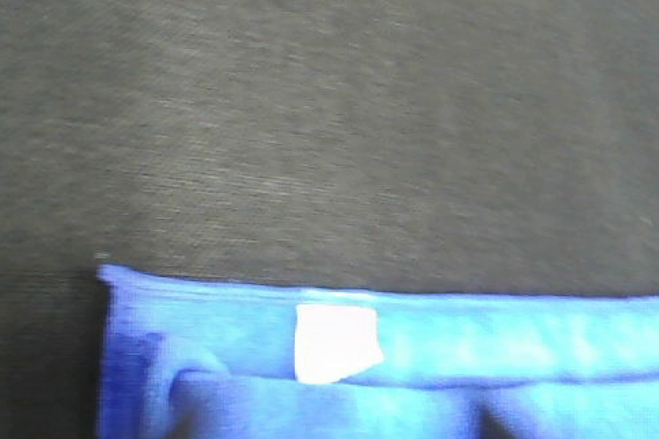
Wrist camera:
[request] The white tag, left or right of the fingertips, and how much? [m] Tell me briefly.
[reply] Around 0.002 meters to the right.
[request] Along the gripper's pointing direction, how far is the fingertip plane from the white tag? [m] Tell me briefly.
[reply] 0.078 meters more.
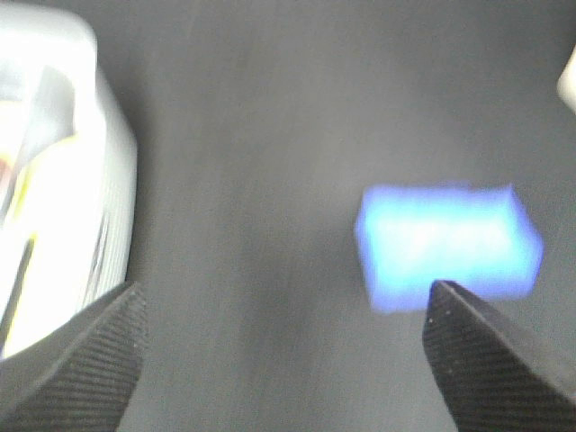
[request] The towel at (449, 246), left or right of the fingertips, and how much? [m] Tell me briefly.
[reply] Around 0.192 meters to the right.
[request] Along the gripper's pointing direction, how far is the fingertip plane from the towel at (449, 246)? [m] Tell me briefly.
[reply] 0.354 meters more.
